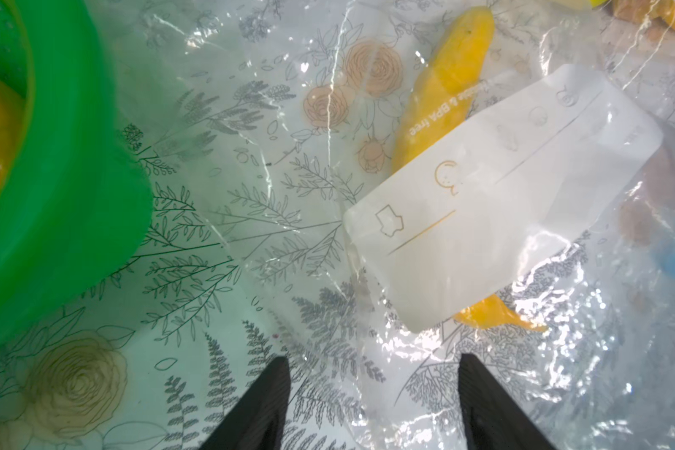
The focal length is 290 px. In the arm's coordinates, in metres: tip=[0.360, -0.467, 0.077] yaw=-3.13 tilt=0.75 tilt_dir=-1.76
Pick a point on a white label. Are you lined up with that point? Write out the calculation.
White label: at (446, 206)
Spot straight below the gripper: (351, 338)
Offset right in the picture ≈ 0.029 m
Offset up in the picture ≈ 0.052 m
Picture right, in the arm's axes = (cos(yaw), sin(yaw)) = (cos(-3.13), sin(-3.13)) = (-1.000, -0.012)
Picture up, in the arm's axes = (-sin(yaw), cos(yaw)) = (0.012, -1.000)
Move = offset right × picture right + offset up × picture up = 0.029 × (-1.000, -0.012) + 0.052 × (0.012, -1.000) = (-0.028, -0.052) m
New position = tip + move = (0.360, -0.467) + (-0.028, -0.052) = (0.332, -0.519) m
Distance to move = √((-0.028)² + (-0.052)²) = 0.059 m
Lined up (within 0.02 m)? 0.059 ≥ 0.02, so no
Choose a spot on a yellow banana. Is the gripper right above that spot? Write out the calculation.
Yellow banana: at (451, 74)
Spot straight below the gripper: (351, 338)
Offset right in the picture ≈ 0.053 m
Offset up in the picture ≈ 0.133 m
Picture right, in the arm's axes = (cos(yaw), sin(yaw)) = (cos(-3.13), sin(-3.13)) = (-1.000, -0.012)
Picture up, in the arm's axes = (-sin(yaw), cos(yaw)) = (0.012, -1.000)
Move = offset right × picture right + offset up × picture up = 0.053 × (-1.000, -0.012) + 0.133 × (0.012, -1.000) = (-0.051, -0.134) m
New position = tip + move = (0.360, -0.467) + (-0.051, -0.134) = (0.309, -0.601) m
Distance to move = √((-0.051)² + (-0.134)²) = 0.143 m
Lined up (within 0.02 m)? 0.143 ≥ 0.02, so no
